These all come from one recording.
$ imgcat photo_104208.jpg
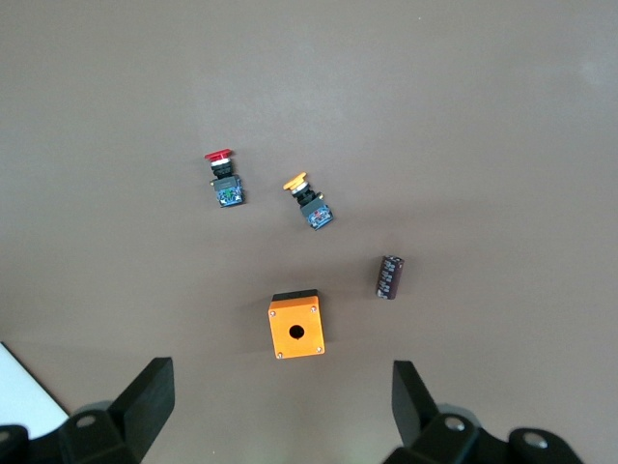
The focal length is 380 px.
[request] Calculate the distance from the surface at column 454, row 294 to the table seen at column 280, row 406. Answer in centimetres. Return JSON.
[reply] {"value_cm": 34.4}
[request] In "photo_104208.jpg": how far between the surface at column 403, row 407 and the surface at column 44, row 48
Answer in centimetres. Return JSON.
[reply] {"value_cm": 64.5}
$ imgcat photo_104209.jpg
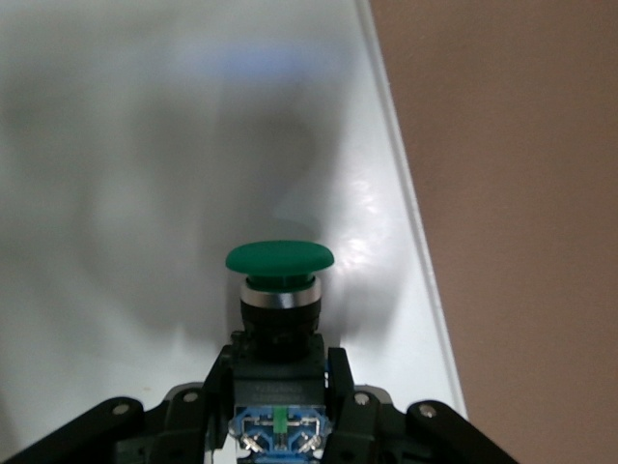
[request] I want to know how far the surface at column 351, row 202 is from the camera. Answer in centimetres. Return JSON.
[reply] {"value_cm": 17.3}
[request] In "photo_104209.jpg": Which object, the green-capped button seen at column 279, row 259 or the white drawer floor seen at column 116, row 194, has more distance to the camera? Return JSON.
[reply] {"value": "white drawer floor"}
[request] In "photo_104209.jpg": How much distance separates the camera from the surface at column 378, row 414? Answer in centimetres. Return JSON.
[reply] {"value_cm": 11.1}
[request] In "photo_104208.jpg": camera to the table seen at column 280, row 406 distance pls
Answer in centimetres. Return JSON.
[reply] {"value_cm": 63.2}
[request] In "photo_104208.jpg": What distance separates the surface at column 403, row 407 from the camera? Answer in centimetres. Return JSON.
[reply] {"value_cm": 13.1}
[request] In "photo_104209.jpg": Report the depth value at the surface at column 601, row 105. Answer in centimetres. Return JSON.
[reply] {"value_cm": 22.6}
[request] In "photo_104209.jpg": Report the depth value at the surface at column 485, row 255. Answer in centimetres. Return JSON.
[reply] {"value_cm": 23.8}
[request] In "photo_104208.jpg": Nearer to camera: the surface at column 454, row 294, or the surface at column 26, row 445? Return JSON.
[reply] {"value": "surface at column 26, row 445"}
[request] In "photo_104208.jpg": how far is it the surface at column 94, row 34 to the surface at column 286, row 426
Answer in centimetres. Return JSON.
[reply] {"value_cm": 67.2}
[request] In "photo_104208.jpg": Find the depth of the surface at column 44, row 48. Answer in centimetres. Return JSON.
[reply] {"value_cm": 51.8}
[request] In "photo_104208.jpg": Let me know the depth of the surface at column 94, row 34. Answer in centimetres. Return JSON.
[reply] {"value_cm": 51.3}
